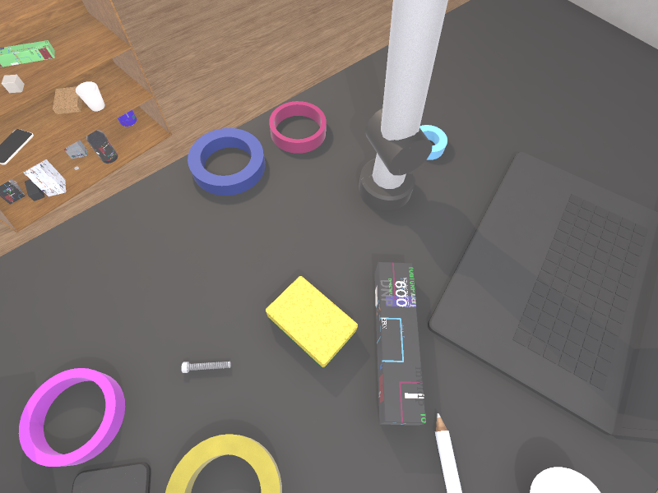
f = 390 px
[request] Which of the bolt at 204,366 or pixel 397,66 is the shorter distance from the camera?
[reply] Pixel 397,66
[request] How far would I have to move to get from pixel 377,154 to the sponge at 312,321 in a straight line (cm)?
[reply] About 23.4 cm
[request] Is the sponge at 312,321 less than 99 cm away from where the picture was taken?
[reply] Yes
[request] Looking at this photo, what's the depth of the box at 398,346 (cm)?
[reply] About 44.2 cm
